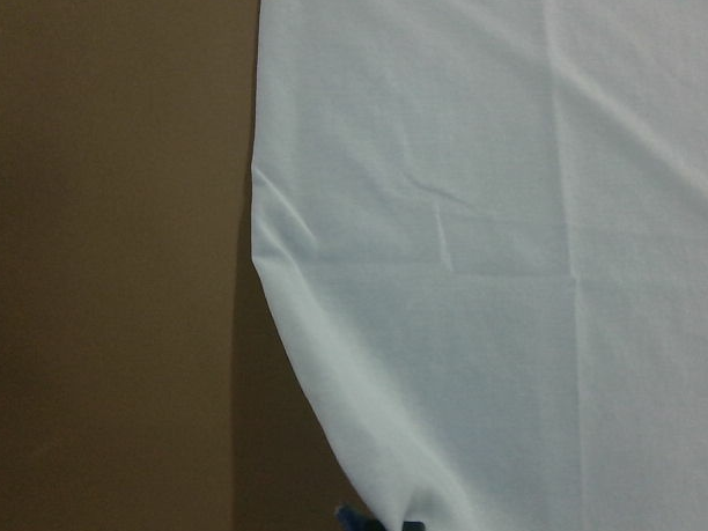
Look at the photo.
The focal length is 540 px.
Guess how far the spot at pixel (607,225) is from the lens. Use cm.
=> 24.8 cm.
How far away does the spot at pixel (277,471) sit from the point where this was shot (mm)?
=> 200 mm.
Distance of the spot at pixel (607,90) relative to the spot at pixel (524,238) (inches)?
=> 3.7 in.
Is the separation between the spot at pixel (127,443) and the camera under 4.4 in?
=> No.
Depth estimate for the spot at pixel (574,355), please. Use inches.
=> 9.1 in.
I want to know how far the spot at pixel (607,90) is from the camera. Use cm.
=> 26.6 cm.
